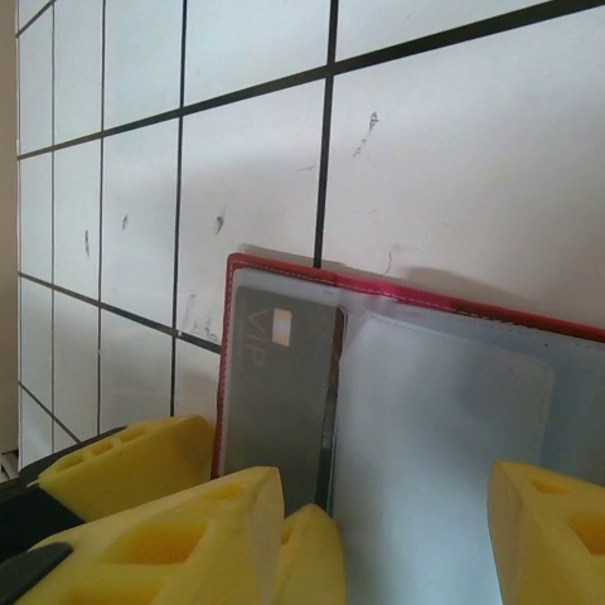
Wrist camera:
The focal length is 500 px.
**Horizontally in the frame, is the dark credit card @ (288, 339) to the right or left of the hand?
Options: left | right**
left

**If we drive the gripper forward 0.05 m, do the fingertips go past the point where they'd be even with the dark credit card @ (288, 339)?
Options: Yes | No**
No

